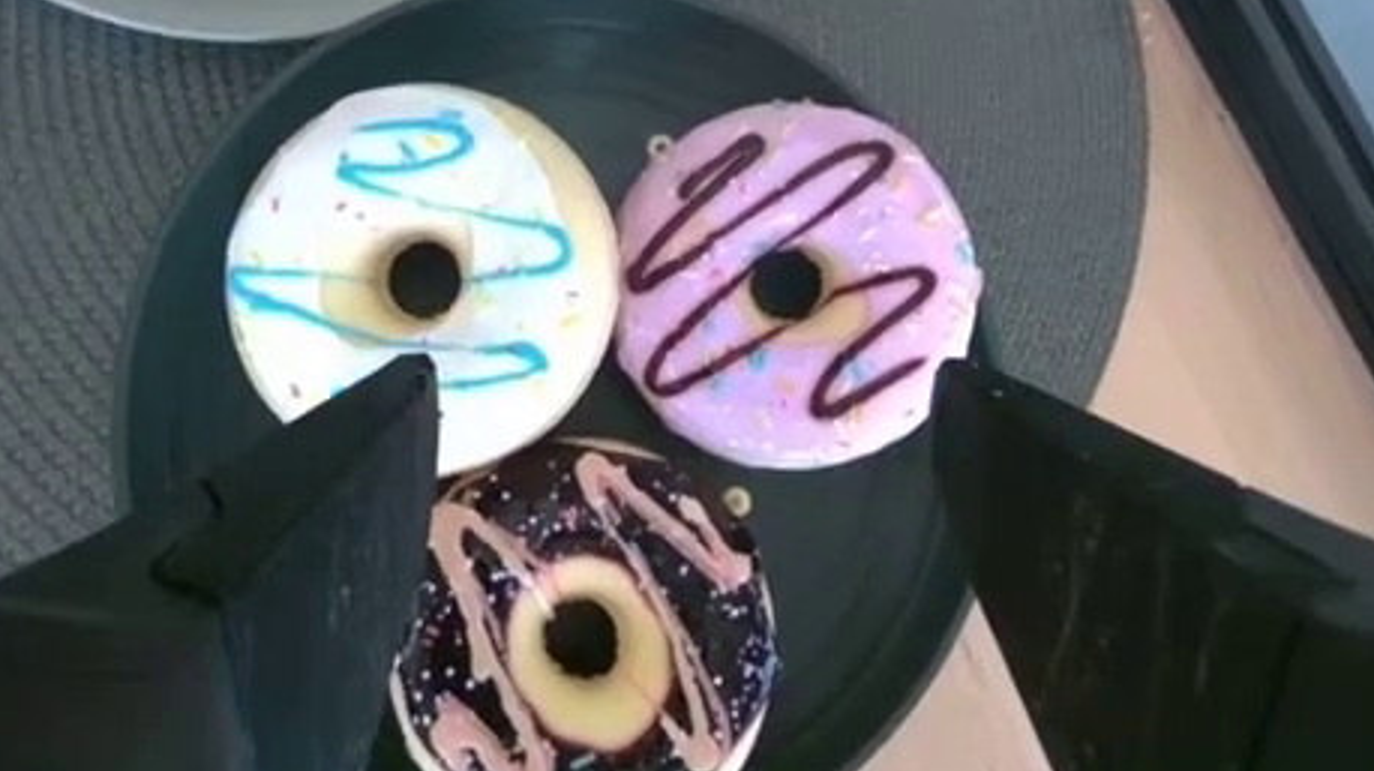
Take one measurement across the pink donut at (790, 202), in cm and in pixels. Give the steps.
True size ≈ 8.0 cm
Opposite edges: (795, 469), (804, 103)
Size in pixels = √((804 − 795)² + (469 − 103)²) = 366 px
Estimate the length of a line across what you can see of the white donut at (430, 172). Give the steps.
True size ≈ 8.0 cm
Opposite edges: (243, 208), (609, 335)
Size in pixels = √((609 − 243)² + (335 − 208)²) = 387 px
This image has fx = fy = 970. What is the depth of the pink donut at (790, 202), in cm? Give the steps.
Depth = focal length × true size ÷ size in pixels = 970 × 8.0 ÷ 366 = 21.2 cm
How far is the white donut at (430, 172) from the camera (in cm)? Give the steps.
Depth = focal length × true size ÷ size in pixels = 970 × 8.0 ÷ 387 = 20.1 cm
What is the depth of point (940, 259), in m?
0.207
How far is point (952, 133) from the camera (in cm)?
26.4
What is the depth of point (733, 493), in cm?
21.7
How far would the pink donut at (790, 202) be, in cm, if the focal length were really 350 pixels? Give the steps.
Depth = focal length × true size ÷ size in pixels = 350 × 8.0 ÷ 366 = 7.7 cm
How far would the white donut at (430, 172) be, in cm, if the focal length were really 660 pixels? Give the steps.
Depth = focal length × true size ÷ size in pixels = 660 × 8.0 ÷ 387 = 13.6 cm
